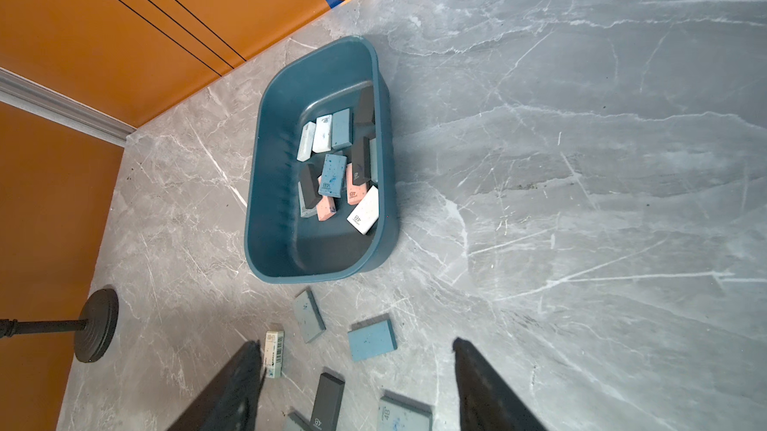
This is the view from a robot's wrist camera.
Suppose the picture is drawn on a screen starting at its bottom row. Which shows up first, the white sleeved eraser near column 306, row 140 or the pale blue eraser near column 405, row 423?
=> the pale blue eraser
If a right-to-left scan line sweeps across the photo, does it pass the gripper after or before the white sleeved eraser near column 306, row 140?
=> before
